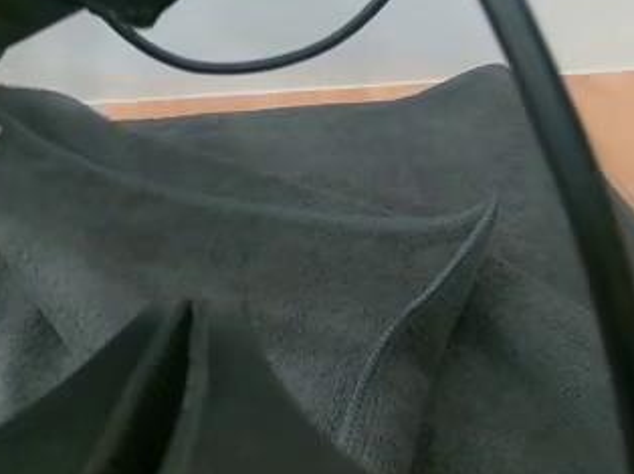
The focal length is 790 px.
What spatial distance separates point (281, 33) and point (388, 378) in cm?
25.3

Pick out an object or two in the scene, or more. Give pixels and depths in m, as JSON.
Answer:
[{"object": "towel", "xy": [229, 241], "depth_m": 0.360}]

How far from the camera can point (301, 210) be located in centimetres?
37.5

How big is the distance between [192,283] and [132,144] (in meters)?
0.119

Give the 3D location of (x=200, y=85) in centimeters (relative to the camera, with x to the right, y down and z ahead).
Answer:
(-7.3, -9.5, 48.4)

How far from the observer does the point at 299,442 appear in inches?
3.11

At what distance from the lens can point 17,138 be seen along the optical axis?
0.401m

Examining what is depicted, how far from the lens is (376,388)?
28.5 cm

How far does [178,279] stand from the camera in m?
0.341

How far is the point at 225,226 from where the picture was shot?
368 mm

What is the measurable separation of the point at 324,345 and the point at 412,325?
0.036 meters

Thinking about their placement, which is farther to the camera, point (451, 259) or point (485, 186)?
point (485, 186)

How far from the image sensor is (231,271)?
343 mm

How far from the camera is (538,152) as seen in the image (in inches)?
16.01

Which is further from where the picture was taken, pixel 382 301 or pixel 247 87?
pixel 247 87

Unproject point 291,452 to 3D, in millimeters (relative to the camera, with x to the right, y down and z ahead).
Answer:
(-2, 20, 76)

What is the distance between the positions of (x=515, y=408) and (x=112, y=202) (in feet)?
0.697

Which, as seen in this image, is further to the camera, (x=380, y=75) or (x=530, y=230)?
(x=380, y=75)
